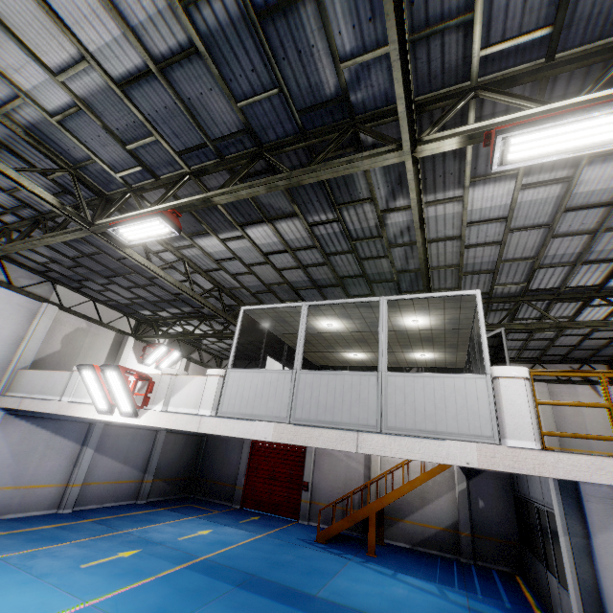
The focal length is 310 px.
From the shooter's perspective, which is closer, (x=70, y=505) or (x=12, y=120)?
(x=12, y=120)

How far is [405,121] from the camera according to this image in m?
4.23

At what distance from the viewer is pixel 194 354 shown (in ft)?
68.9

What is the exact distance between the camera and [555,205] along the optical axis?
6.70 m

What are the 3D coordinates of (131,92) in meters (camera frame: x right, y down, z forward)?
(-3.15, -3.85, 5.52)

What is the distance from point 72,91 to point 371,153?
5.56m

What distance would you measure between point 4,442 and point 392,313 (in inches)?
591

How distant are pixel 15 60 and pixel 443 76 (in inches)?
281

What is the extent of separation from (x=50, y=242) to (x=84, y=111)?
416 cm

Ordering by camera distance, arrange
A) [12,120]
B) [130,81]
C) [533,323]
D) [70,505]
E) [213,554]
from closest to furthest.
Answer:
[130,81]
[12,120]
[533,323]
[213,554]
[70,505]

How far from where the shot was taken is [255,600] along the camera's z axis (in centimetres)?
803

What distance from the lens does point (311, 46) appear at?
4.56 m

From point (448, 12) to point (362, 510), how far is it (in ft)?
52.6

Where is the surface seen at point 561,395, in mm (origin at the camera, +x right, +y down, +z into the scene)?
(12336, 4282, 14812)

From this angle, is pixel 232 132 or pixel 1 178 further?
pixel 1 178

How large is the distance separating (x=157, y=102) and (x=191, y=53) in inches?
50.5

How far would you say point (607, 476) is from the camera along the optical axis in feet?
15.0

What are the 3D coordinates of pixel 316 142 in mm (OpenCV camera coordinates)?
(190, -3105, 5793)

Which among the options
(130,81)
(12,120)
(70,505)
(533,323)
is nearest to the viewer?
(130,81)

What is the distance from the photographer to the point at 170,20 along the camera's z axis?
4.48 metres

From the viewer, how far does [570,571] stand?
6910 mm

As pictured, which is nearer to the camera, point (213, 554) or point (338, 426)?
point (338, 426)

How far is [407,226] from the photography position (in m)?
7.85
